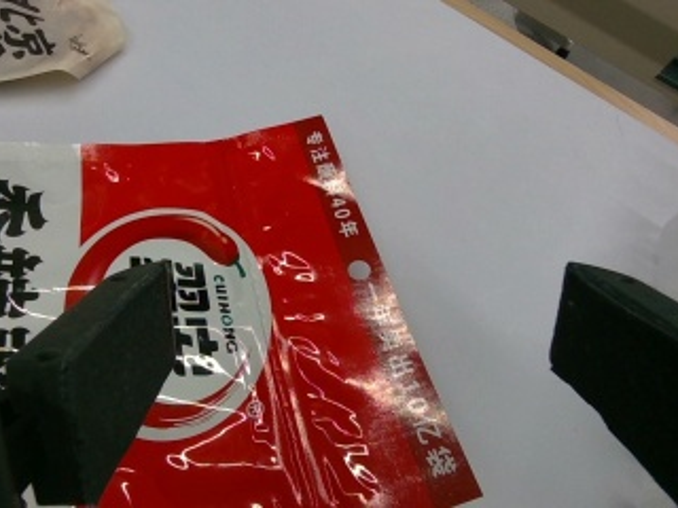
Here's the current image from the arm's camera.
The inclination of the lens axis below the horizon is 50 deg.
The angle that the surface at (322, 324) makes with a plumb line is 76 deg.
